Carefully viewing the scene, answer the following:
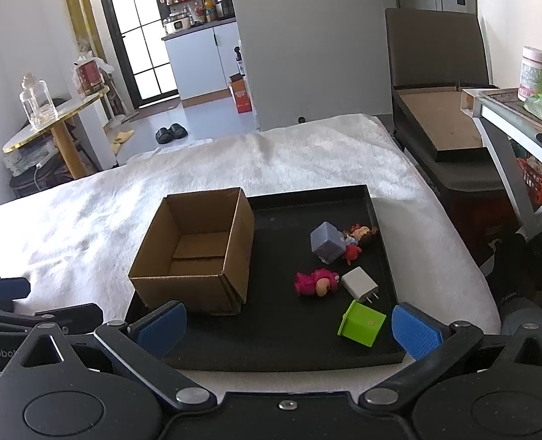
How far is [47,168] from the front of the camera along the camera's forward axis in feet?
4.827

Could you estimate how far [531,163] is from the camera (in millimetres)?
500

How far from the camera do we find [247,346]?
41.8cm

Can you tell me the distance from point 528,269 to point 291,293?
0.608 metres

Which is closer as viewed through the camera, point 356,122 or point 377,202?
point 377,202

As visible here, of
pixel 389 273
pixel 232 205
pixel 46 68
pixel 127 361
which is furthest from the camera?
pixel 46 68

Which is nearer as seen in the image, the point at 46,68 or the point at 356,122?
the point at 356,122

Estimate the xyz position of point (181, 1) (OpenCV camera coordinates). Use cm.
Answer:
(-93.4, -219.0, 259.1)

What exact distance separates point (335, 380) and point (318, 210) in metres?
0.335

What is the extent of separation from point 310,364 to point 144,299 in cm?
26.1

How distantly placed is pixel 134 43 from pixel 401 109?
3219mm

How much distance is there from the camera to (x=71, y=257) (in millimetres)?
667

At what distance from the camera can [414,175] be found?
63.3 centimetres

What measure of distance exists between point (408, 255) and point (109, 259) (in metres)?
0.583

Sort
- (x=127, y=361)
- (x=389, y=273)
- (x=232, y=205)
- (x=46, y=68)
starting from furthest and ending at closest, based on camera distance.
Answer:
(x=46, y=68) > (x=232, y=205) > (x=389, y=273) > (x=127, y=361)

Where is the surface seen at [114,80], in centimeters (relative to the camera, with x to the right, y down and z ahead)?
(-177.5, -157.2, 306.3)

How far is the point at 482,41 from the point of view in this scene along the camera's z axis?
81.6 cm

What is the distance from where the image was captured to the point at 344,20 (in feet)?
4.925

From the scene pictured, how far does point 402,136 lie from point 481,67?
0.456 m

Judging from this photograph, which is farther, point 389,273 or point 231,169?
point 231,169

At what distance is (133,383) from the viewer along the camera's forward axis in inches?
2.24

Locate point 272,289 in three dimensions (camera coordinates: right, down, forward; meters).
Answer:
(0.002, 0.108, 0.489)

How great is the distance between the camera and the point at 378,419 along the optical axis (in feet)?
0.157
